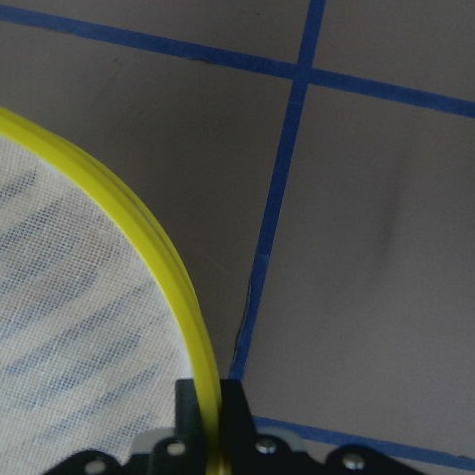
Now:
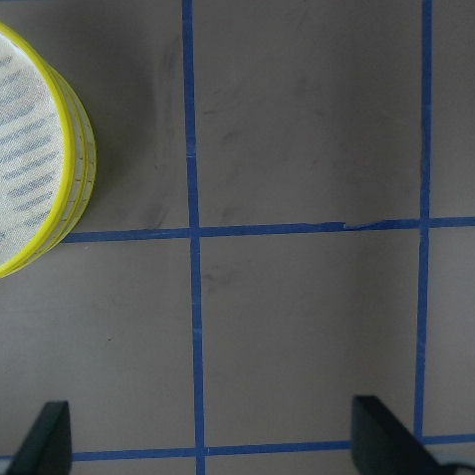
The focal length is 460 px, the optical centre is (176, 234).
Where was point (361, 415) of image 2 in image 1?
on the gripper
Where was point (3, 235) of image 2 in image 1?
out of view
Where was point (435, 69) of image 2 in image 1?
[285, 206]
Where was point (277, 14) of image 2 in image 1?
[68, 71]
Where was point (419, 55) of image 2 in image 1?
[266, 180]
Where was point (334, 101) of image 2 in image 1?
hidden
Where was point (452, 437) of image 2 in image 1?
out of view
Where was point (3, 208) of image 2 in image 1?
out of view
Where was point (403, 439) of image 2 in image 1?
on the gripper
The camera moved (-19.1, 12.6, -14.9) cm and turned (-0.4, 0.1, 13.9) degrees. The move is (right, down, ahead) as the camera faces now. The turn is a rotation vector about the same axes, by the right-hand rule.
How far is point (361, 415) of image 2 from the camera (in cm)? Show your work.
Match in image 1: it moves with the camera, so can't triangulate
Estimated depth ≈ 13.7 cm
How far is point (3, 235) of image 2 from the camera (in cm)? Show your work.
Match in image 1: out of view, so can't triangulate
Estimated depth ≈ 38.0 cm
